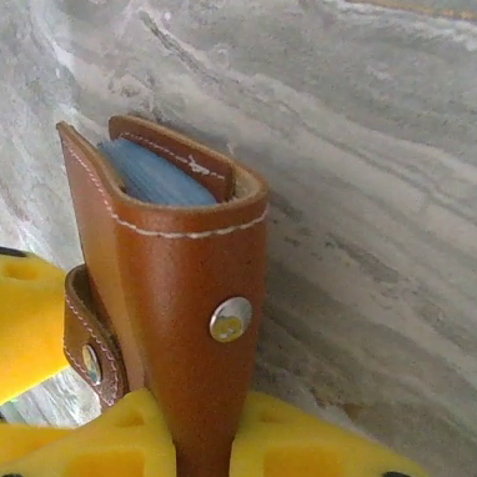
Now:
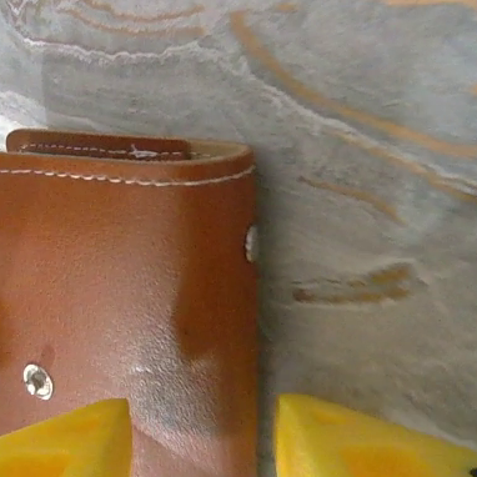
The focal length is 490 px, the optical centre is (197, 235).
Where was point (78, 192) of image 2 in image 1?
moved
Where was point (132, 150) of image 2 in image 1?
moved
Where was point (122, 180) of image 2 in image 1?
moved
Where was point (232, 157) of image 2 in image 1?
moved
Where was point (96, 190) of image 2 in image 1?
moved
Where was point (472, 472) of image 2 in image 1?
on the gripper
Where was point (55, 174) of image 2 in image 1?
moved
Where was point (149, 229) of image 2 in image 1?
moved
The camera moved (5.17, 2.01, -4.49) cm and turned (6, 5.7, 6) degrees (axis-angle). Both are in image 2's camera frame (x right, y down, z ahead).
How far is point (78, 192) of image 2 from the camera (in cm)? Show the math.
Same point in image 1: it moved, so can't triangulate
Depth: about 8.7 cm
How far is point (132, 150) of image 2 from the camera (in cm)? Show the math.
Same point in image 1: it moved, so can't triangulate
Depth: about 9.8 cm
